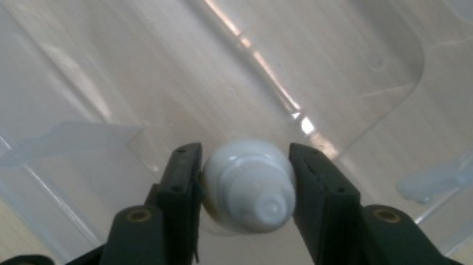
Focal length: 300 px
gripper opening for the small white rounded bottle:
2.7 cm
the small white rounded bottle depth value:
7.7 cm
